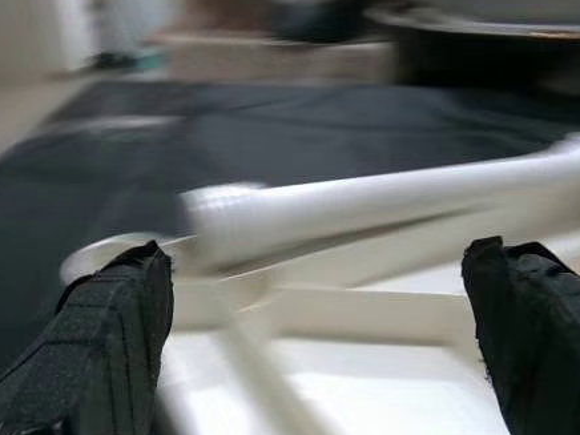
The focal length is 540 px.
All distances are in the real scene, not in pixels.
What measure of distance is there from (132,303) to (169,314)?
23 millimetres

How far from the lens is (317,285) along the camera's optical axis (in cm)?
29.1

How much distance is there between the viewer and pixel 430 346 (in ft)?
0.862

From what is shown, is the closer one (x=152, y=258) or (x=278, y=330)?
(x=152, y=258)

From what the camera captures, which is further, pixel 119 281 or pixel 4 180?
pixel 4 180

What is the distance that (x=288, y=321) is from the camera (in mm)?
269

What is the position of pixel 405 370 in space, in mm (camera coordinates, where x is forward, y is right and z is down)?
(250, 53, 70)

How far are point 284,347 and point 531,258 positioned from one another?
0.614ft

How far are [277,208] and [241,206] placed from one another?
0.020 m

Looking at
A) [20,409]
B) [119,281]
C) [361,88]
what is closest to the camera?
[20,409]

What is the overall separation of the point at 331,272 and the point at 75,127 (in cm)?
39.2

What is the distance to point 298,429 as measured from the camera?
0.217m

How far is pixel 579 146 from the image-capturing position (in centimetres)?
38.6

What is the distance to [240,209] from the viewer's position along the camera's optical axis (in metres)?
0.282

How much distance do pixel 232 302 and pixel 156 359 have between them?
0.178 metres

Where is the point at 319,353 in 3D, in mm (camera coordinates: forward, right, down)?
(258, 14, 65)

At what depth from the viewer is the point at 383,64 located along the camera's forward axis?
3.411ft

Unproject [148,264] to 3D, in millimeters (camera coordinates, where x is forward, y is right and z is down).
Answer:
(94, -25, 8)

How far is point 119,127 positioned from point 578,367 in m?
0.562

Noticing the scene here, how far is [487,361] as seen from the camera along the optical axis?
3.75 inches

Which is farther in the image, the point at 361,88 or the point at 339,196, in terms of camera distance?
the point at 361,88

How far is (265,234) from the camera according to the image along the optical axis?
11.28 inches

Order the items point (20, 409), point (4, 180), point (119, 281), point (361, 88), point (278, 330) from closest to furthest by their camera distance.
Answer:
point (20, 409)
point (119, 281)
point (278, 330)
point (4, 180)
point (361, 88)
